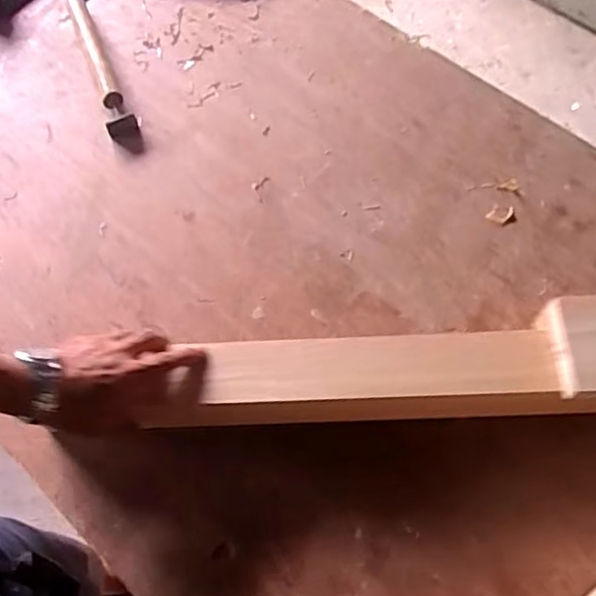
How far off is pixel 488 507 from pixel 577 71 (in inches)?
75.55

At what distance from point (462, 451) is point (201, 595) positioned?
339 millimetres

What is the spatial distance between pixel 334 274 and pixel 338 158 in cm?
19.8

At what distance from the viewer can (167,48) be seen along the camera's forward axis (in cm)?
108.2

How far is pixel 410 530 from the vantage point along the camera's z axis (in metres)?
0.671

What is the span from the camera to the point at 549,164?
920mm

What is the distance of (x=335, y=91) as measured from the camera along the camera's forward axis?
100.1 cm

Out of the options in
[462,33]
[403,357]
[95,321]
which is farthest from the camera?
[462,33]

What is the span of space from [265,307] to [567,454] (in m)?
0.402

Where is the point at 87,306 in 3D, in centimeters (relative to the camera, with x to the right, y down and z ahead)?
(-28.0, 1.1, 81.7)

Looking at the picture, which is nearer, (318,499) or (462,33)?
(318,499)

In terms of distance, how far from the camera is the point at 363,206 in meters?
0.900

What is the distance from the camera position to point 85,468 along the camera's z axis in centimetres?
69.8

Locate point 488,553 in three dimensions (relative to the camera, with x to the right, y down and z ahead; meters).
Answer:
(0.207, 0.277, 0.666)

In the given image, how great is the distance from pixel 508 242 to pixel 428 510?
14.82 inches

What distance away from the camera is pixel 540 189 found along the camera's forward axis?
901mm

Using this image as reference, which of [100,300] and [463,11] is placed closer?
[100,300]

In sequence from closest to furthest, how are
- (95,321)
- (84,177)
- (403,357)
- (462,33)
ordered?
(403,357) < (95,321) < (84,177) < (462,33)

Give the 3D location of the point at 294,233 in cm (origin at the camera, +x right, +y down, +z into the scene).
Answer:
(-0.6, -8.7, 87.4)

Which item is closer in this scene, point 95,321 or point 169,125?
point 95,321

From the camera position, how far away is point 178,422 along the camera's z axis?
692 millimetres

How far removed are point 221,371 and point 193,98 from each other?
51.4cm

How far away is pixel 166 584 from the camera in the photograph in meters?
0.634
